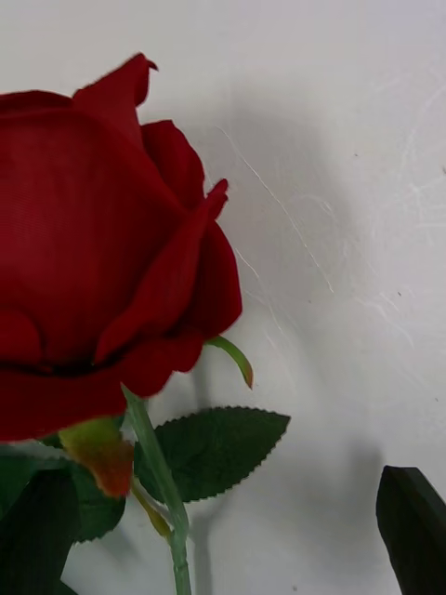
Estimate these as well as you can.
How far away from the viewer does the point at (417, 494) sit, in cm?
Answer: Approximately 8.4 centimetres.
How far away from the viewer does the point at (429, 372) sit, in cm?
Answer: Approximately 10.5 centimetres.
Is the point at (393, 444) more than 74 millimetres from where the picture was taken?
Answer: yes
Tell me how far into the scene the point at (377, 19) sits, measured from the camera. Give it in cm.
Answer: I'd say 9.2 centimetres.
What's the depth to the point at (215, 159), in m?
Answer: 0.110 metres.
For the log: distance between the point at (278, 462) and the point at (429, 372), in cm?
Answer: approx 5.6 centimetres
